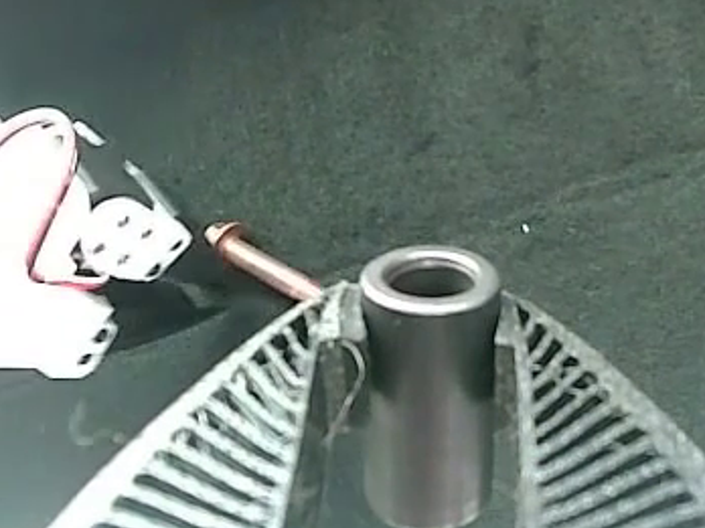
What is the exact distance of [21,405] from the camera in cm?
41.9

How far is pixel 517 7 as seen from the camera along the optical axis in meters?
0.319

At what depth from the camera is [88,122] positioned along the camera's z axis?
0.427 meters

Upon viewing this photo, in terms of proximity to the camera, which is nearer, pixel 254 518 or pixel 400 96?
pixel 254 518

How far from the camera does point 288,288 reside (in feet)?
1.126

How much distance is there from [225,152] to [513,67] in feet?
0.420

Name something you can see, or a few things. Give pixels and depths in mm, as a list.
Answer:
- sleeve (432, 399): 129 mm

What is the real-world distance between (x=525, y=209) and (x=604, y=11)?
0.074 metres

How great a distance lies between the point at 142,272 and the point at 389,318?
15.1cm

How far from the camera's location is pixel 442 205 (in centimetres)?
32.3

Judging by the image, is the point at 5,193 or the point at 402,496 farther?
the point at 5,193

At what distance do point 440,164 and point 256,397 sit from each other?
0.224m

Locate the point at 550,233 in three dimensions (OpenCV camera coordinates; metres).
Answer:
(0.066, -0.010, 0.299)

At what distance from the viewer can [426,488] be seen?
137 millimetres

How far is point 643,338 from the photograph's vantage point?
0.912ft

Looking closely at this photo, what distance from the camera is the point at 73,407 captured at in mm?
402

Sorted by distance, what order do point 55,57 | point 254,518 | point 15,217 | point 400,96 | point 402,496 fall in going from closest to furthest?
point 254,518
point 402,496
point 15,217
point 400,96
point 55,57

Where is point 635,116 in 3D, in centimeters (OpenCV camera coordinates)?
(9.2, -4.8, 28.9)
